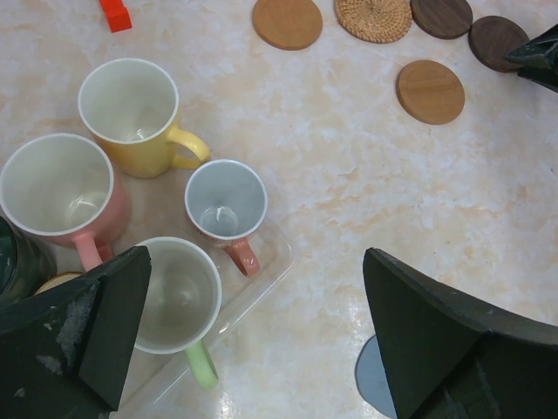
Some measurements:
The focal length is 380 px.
Trimming one side off the image so that the yellow cup stays in, which side goes, the left or right?
Answer: right
Were the photo reflected across its horizontal midline, where would the yellow cup end up, right or left?
Answer: left
Tearing strips off a print of this image starting at its top, which of the yellow cup or the pink handle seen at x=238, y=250 is torn away first?
Answer: the yellow cup
